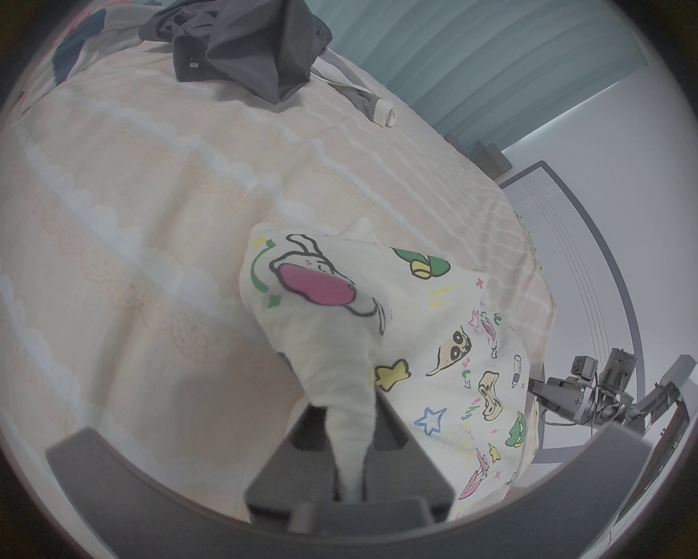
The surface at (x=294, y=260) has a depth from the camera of 10 cm.
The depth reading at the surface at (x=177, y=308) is 7 cm.
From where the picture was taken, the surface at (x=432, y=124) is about 100 cm away.
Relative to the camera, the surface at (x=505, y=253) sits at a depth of 42 cm.
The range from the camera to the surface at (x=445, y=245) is 24 cm.
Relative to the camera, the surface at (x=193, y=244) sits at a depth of 8 cm.
